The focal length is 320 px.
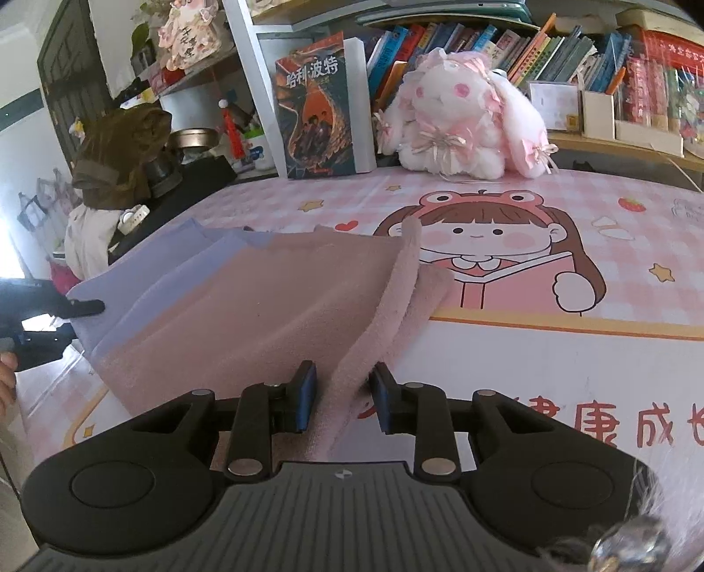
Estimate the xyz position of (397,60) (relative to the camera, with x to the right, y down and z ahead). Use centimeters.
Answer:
(9.6, -38.9, 44.4)

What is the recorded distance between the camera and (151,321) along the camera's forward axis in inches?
9.78

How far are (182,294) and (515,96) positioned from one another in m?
0.43

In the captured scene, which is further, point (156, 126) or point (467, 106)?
point (156, 126)

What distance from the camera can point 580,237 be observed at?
0.760 ft

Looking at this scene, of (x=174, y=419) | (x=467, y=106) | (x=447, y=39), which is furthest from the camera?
(x=447, y=39)

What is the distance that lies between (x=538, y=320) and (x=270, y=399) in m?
0.17

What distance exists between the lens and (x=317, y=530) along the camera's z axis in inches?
1.64

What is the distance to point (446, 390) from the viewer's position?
0.16 meters

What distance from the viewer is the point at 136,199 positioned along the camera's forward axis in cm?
60.1

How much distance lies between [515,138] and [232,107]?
749mm

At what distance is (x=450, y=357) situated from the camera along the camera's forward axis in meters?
0.18

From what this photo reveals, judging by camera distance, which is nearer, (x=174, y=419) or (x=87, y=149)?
(x=174, y=419)

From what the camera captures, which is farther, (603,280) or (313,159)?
(313,159)

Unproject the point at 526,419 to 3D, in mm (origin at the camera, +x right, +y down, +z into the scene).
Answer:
(47, 32, 69)

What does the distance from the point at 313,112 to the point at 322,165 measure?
0.305ft

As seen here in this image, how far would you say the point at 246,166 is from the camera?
75.5cm

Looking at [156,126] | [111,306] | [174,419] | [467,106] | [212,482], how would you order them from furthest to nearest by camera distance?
1. [156,126]
2. [467,106]
3. [111,306]
4. [174,419]
5. [212,482]

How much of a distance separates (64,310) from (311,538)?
34.2cm

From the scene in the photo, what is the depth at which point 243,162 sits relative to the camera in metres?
0.74

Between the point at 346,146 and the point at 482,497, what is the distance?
1.607 feet

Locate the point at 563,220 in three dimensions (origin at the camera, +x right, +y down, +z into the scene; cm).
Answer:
(21.6, -7.1, 26.0)

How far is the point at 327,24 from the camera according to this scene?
0.56 metres
